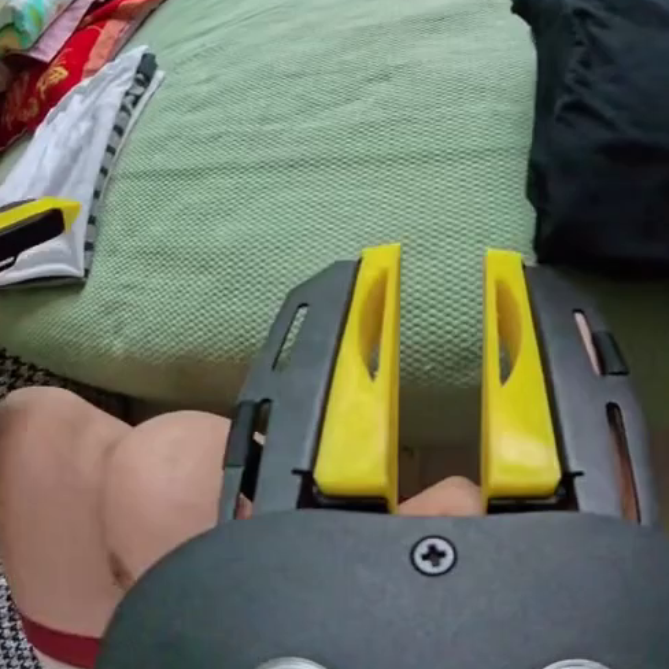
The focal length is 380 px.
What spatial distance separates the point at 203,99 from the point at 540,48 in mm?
457

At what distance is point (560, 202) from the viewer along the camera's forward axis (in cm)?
21.6

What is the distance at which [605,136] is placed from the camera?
189 millimetres

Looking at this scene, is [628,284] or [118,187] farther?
[118,187]

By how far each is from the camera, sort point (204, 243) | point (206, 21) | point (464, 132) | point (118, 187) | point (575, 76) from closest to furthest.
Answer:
point (575, 76), point (464, 132), point (204, 243), point (118, 187), point (206, 21)

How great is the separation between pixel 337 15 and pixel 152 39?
49.8 cm

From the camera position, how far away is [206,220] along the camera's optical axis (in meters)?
0.41

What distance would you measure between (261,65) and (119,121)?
0.749 feet

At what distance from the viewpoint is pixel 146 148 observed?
0.49 meters

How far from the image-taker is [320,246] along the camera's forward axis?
34.6 cm

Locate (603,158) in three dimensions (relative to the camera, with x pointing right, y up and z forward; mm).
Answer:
(176, 116, 192)

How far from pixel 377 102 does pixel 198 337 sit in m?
0.32

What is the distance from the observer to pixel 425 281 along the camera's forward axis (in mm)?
304

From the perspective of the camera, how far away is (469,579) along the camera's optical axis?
4.6 centimetres

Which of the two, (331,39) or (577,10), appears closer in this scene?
(577,10)

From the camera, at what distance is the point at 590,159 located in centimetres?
19.8

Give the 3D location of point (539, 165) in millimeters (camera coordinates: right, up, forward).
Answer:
(149, 126, 238)

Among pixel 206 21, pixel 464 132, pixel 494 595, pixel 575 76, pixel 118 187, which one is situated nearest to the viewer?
pixel 494 595

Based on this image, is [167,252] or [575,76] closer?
[575,76]

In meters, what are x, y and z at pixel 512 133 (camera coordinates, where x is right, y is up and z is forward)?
(0.171, 0.201, 0.318)

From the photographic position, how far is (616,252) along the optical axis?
0.635 ft

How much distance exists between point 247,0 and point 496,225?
74.7 centimetres

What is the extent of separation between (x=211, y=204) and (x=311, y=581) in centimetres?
43.0
